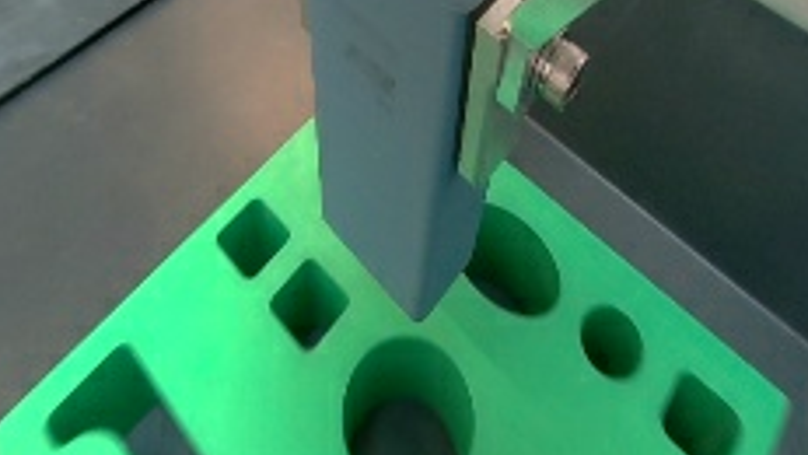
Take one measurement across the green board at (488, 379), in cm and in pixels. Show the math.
Actual size ≈ 29.4 cm
Opposite edges: (47, 379), (764, 379)
Apparent size = 764 - 47 = 717 px
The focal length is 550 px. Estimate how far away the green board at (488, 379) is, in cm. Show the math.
Distance from the camera = focal length · actual size / apparent size = 550 · 29.4 / 717 = 22.6 cm
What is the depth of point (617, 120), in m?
0.319
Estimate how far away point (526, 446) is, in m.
0.210
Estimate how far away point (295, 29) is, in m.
0.400
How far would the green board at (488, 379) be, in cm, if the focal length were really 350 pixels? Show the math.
Distance from the camera = focal length · actual size / apparent size = 350 · 29.4 / 717 = 14.4 cm
